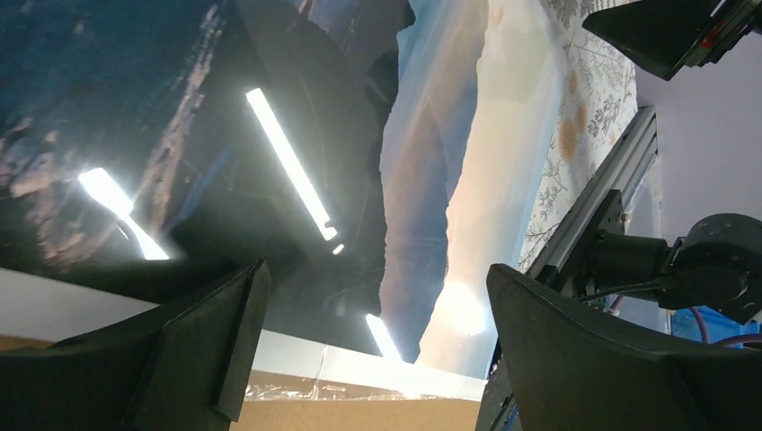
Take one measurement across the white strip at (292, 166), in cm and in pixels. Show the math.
Real size ~ 7.0 cm
Edges: (252, 91), (331, 238)
Apparent size = sqrt((331 - 252)**2 + (238 - 91)**2) = 167 px
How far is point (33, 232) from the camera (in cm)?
10.7
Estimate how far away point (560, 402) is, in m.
0.089
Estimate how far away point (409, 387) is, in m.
0.224
